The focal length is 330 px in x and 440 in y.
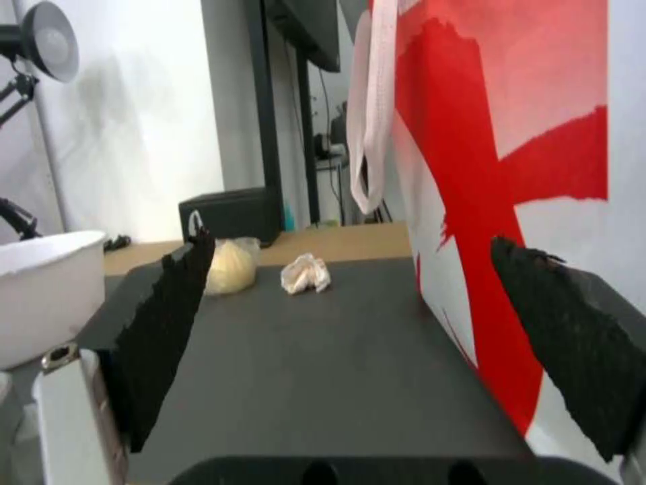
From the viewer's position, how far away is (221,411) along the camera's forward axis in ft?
0.97

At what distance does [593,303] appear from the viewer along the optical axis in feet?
0.26

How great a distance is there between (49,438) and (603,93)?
216 mm

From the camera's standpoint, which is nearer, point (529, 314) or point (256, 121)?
point (529, 314)

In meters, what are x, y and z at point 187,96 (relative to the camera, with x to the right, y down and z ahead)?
(-0.362, -0.286, 0.857)

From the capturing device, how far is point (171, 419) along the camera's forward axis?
295 millimetres

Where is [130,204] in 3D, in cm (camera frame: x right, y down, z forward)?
(-56.9, -8.2, 95.1)

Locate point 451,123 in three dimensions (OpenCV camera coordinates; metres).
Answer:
(0.079, -0.056, 0.205)

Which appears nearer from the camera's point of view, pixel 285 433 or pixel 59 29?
pixel 285 433

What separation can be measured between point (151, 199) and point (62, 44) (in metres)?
0.33

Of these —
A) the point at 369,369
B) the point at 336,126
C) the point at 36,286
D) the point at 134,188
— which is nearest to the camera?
the point at 369,369

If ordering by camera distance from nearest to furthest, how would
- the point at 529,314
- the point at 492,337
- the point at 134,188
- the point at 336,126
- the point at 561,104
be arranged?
the point at 529,314 < the point at 561,104 < the point at 492,337 < the point at 134,188 < the point at 336,126

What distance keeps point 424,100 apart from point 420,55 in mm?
22

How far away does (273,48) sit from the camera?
1.24 metres

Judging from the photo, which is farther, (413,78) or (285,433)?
(285,433)

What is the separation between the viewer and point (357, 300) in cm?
45.3

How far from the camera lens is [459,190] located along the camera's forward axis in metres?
0.21

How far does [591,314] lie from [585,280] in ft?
0.04

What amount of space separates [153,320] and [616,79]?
0.20m

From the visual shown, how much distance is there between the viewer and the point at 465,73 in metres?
0.19

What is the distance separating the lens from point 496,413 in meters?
0.26

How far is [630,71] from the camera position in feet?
0.48

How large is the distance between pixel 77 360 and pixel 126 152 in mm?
1017
